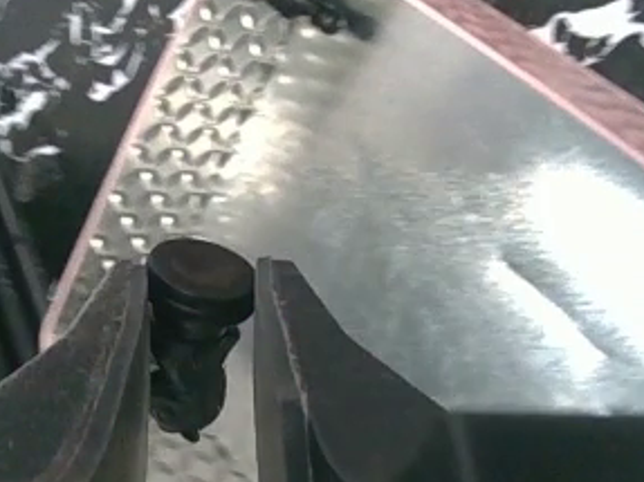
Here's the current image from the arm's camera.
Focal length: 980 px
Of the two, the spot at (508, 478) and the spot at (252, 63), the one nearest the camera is the spot at (508, 478).
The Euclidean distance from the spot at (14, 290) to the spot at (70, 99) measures 96 millimetres.
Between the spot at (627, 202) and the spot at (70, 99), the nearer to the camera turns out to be the spot at (627, 202).
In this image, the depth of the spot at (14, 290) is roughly 432 millimetres.
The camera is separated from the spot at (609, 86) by 246 millimetres.
